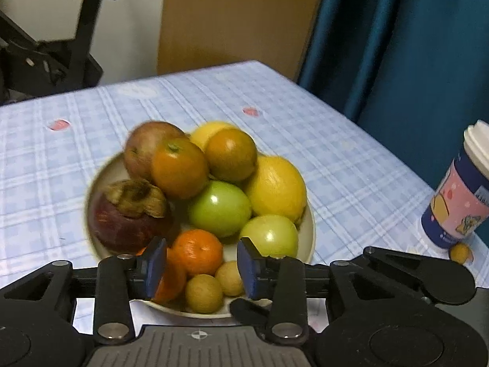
distance the big yellow lemon at x=278, y=189 to the dark purple mangosteen at x=130, y=219 (centimeters):
11.7
camera-to-small brown-green longan distance (centimeters):
17.8
